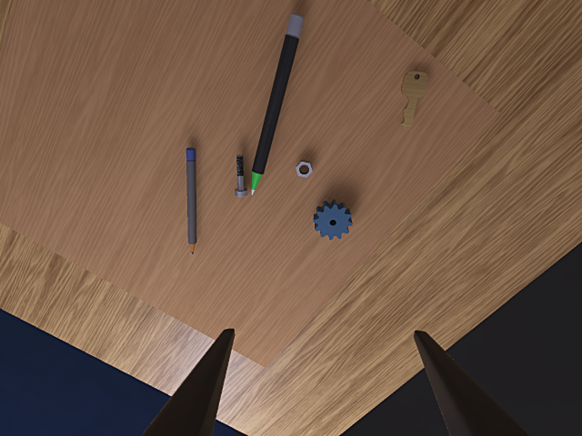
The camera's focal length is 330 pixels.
Query: Say the depth of the gear at (332, 220). Give it in cm.
Result: 30.1 centimeters
Query: how far apart the nut at (304, 173) and point (529, 136)
Give it in cm.
Result: 18.4 centimeters
Query: At what distance from the camera does the key at (412, 94) appear, in cm?
Result: 25.4 centimeters
Query: What's the camera depth reading for the pen at (276, 96), in cm?
Result: 25.3 centimeters
Query: Which is further into the scene, the bolt at (240, 178) or point (36, 303)?
Result: point (36, 303)
Query: Work out how far the nut at (304, 173) is from the camera's viewpoint. Give it in cm.
Result: 28.2 centimeters
Query: What's the length of the vector from the gear at (332, 220) to the pen at (276, 96), in cm?
Result: 11.7 centimeters
